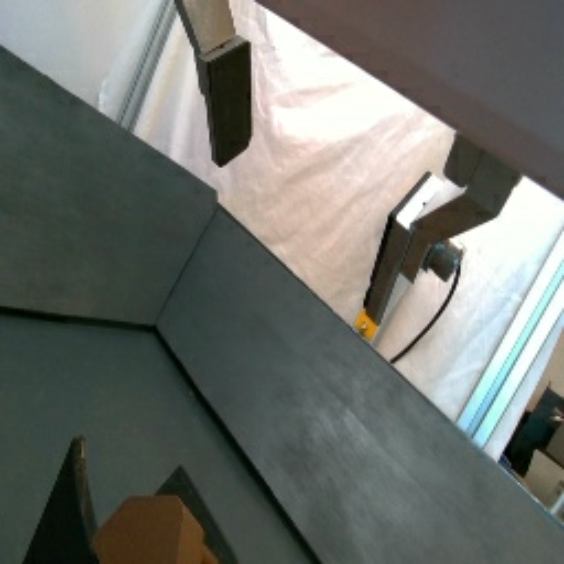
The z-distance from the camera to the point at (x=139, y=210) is 18.8 in.
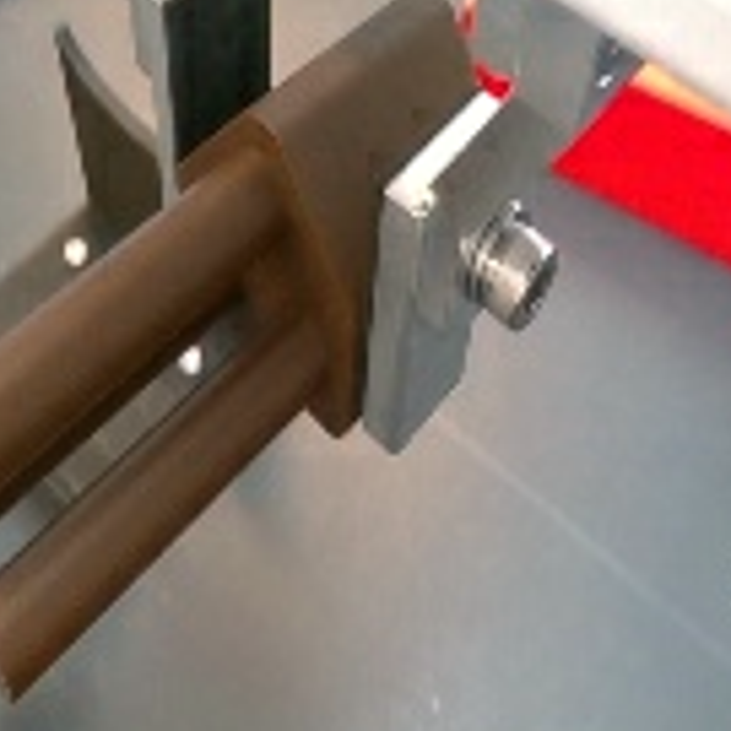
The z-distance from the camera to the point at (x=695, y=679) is 11.7 in.
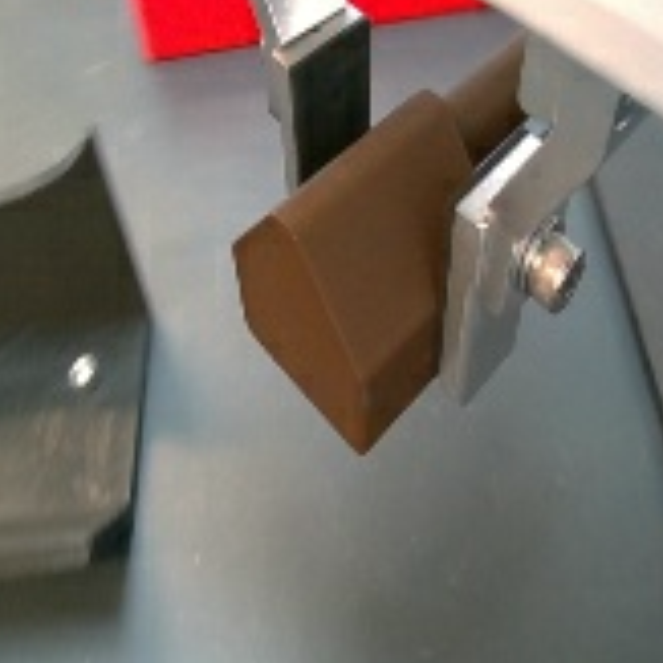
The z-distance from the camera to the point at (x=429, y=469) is 9.4 in.
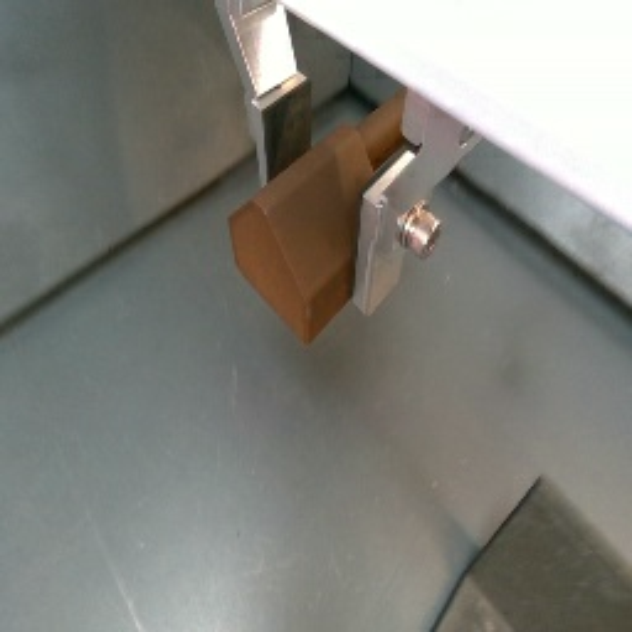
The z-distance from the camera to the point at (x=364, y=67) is 11.2 in.
